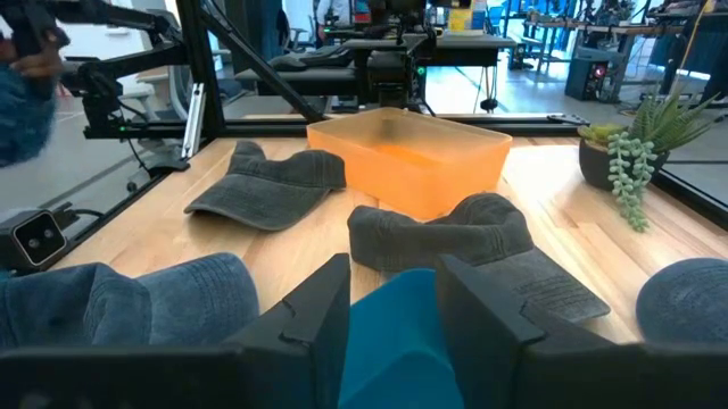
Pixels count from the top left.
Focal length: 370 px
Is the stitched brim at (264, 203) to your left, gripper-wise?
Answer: yes
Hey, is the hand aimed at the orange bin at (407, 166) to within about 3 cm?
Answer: no
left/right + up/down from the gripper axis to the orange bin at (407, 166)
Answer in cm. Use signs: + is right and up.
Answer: [+4.2, -5.2]
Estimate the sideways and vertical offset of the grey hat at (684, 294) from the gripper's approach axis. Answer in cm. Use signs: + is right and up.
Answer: [+21.0, -8.9]
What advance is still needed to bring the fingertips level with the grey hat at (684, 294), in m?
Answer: 0.118
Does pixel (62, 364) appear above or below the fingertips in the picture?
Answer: below
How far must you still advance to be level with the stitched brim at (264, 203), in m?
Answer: 0.310
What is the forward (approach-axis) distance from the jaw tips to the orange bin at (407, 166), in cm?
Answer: 32.5
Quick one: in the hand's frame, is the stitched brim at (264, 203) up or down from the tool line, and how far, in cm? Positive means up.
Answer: -9.4
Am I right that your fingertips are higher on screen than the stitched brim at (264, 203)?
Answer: no
